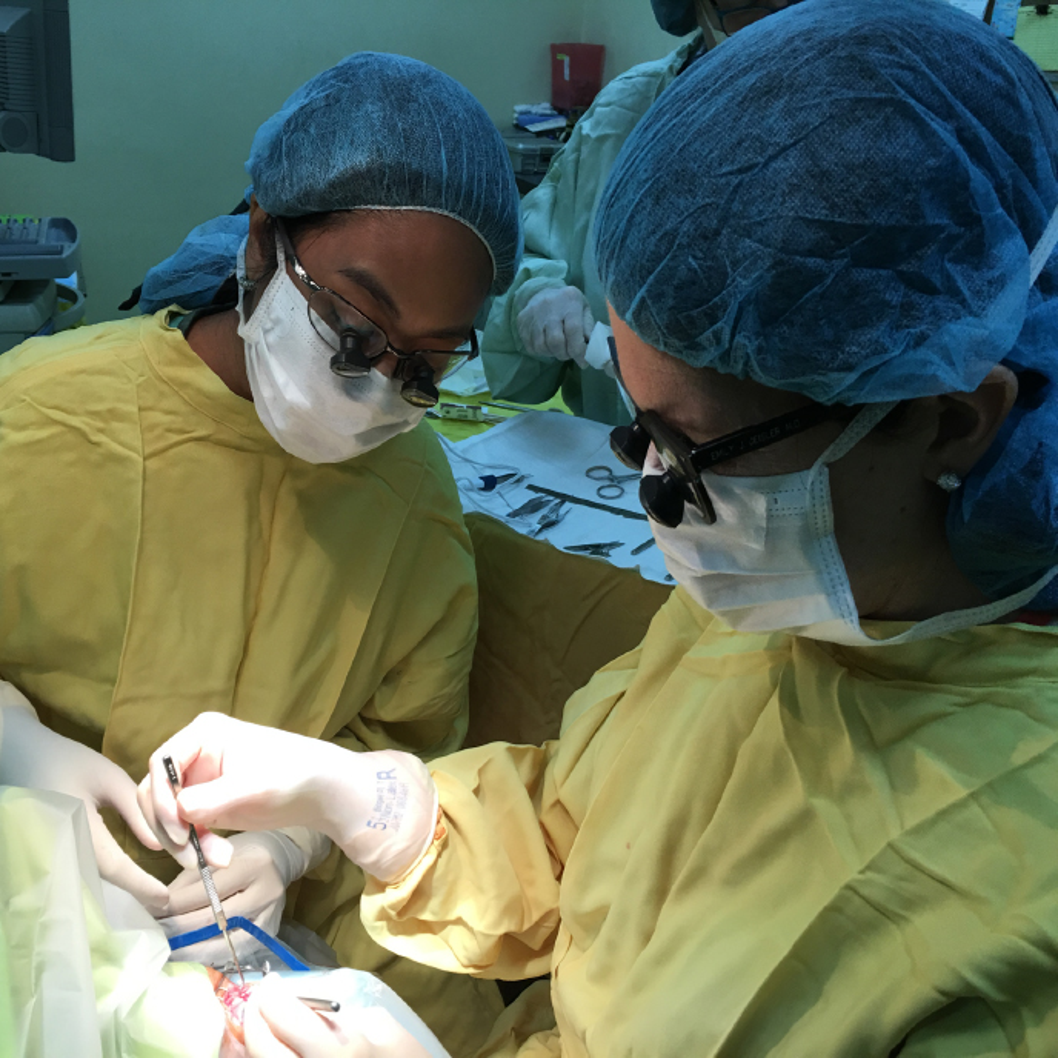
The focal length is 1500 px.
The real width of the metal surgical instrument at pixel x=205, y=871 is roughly 0.8 cm.
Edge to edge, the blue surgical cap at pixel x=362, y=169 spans 26.7 cm.
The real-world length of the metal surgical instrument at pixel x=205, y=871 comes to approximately 15.8 cm.
